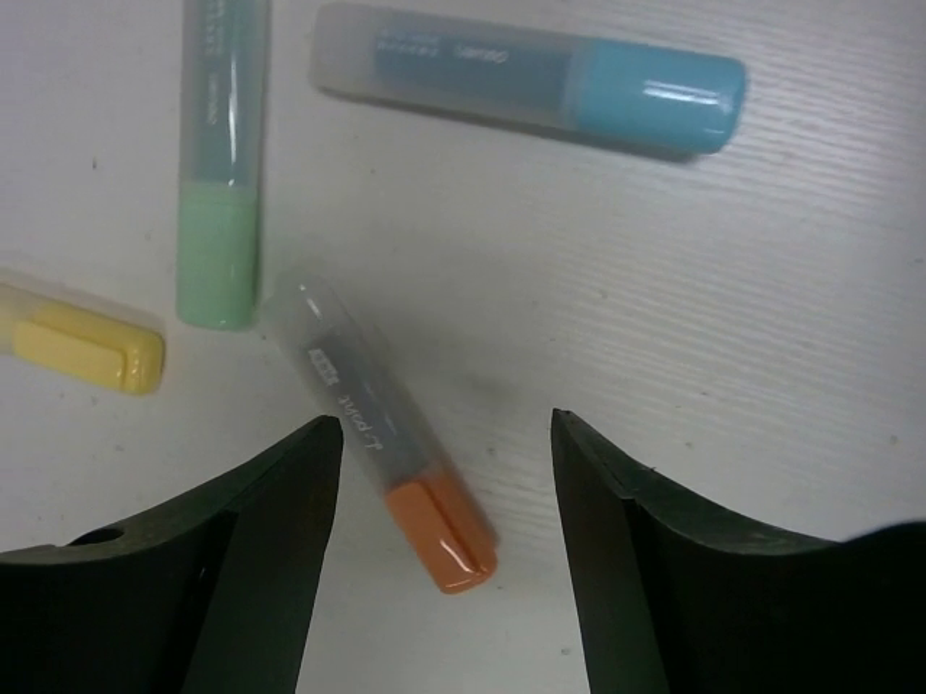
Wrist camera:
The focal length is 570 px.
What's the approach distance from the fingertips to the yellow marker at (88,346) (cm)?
approximately 4.3 cm

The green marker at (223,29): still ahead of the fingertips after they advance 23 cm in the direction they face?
no

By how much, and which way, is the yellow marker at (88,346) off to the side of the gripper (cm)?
left by 12.1 cm

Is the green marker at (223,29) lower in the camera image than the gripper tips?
no

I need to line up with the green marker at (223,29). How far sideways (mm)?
left by 64 mm

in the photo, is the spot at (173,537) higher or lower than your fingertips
lower

